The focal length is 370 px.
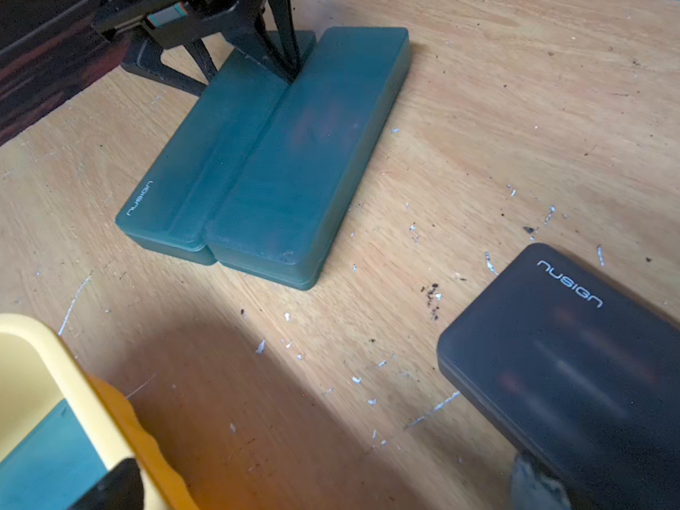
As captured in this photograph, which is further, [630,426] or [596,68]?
[596,68]

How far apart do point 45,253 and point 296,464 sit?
0.243 metres

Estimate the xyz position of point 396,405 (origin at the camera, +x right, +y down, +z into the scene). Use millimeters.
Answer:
(25, 64, 171)

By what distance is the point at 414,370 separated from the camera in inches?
7.00

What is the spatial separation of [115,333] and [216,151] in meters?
0.125

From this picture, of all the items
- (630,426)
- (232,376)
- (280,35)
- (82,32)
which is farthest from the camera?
(82,32)

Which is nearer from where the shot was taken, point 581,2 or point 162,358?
point 162,358

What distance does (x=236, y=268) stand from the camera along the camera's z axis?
0.722ft

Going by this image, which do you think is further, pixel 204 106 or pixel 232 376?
pixel 204 106

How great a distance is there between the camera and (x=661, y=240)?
192 millimetres

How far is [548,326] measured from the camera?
157 mm

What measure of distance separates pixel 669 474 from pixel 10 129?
0.621 meters

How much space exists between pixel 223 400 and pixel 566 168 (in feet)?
0.731

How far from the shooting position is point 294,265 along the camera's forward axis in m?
0.193

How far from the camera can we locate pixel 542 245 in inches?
6.75

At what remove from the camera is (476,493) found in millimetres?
149

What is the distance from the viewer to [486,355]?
0.155 metres

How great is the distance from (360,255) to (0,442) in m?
0.201

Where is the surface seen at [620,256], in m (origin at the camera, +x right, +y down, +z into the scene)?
(0.135, 0.001, 0.191)

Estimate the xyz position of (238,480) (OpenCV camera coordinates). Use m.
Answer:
(-0.046, 0.095, 0.165)

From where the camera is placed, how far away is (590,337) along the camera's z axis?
15.2 centimetres

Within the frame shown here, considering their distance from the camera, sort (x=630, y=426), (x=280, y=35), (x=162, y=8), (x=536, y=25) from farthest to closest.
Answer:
(x=536, y=25), (x=280, y=35), (x=162, y=8), (x=630, y=426)

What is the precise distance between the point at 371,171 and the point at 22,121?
45.5cm
